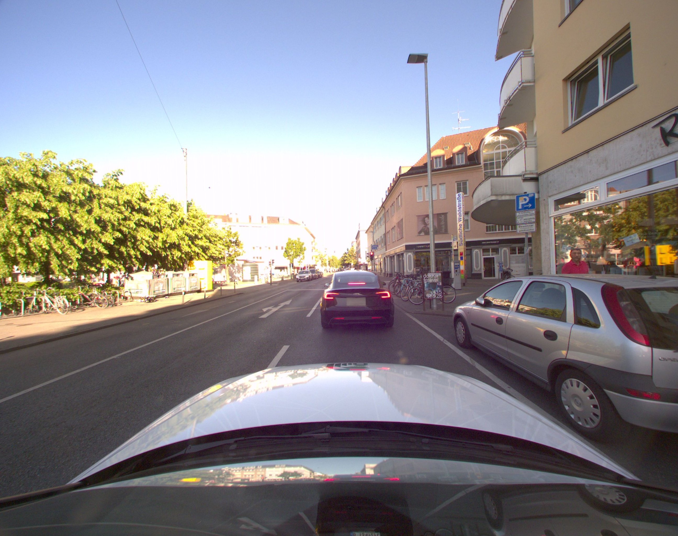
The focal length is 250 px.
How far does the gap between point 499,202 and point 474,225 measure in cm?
1739

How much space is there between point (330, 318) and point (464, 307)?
9.17 feet

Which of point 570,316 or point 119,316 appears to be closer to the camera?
point 570,316

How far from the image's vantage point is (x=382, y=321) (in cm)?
587

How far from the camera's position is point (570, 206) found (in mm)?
7443

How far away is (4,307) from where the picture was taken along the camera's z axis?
916 centimetres

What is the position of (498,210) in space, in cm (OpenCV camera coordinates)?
(654, -232, 1069)

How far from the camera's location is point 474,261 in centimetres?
2499

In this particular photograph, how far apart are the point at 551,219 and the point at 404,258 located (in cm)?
1958

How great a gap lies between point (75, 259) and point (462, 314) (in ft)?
49.7

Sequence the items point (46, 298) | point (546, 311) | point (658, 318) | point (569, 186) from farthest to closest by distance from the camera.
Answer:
point (46, 298)
point (569, 186)
point (546, 311)
point (658, 318)

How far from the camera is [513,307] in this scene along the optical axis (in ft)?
11.0

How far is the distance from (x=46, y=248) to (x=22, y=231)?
1.05 m

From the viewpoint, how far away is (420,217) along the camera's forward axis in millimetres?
26791

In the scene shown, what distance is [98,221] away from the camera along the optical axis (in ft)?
41.1

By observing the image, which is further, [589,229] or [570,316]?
[589,229]

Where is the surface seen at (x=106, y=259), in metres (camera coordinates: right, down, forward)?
(-12.07, -0.35, 12.93)

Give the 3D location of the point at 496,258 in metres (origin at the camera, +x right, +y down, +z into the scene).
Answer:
(14.72, -0.80, 24.41)

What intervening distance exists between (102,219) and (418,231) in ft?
80.2

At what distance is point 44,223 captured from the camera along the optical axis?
10.5 m

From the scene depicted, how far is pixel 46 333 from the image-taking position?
7.22m

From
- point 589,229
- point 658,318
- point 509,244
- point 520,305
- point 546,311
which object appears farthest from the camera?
point 509,244
